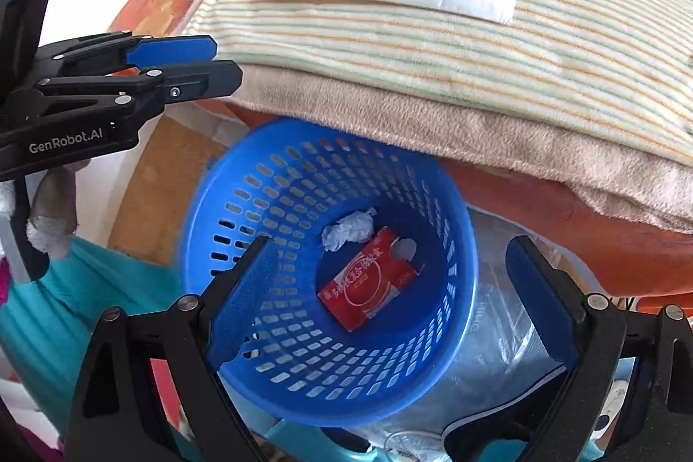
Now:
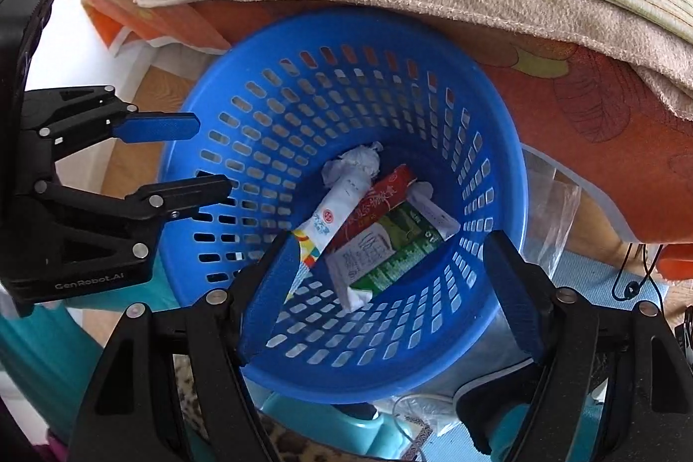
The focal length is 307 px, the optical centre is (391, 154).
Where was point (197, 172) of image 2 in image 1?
[214, 236]
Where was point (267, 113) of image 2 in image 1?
[275, 188]
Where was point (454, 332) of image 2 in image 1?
[419, 375]
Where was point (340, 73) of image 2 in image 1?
[336, 157]
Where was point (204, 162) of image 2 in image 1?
[221, 228]
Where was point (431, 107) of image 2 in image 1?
[413, 188]
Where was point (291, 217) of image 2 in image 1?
[295, 273]
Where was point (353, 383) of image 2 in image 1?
[341, 411]
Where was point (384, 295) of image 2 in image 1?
[375, 343]
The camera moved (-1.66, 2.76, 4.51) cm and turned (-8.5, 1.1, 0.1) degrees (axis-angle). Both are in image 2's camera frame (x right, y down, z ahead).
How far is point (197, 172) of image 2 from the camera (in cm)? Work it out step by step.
Match in image 1: (214, 236)
Lens distortion: too large to triangulate
Depth ~ 21.7 cm
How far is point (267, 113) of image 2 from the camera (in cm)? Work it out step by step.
Match in image 1: (275, 188)
Lens distortion: too large to triangulate
Depth ~ 26.5 cm
